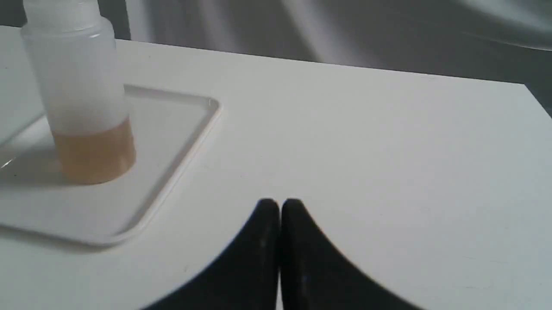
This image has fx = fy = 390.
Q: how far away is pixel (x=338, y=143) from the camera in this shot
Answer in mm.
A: 482 mm
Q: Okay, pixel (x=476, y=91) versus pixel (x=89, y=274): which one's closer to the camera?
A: pixel (x=89, y=274)
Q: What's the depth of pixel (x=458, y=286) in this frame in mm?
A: 318 mm
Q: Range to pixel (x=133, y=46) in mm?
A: 667 mm
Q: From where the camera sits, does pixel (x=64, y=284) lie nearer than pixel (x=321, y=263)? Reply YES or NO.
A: NO
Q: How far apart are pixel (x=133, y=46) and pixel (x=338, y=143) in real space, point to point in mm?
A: 409 mm
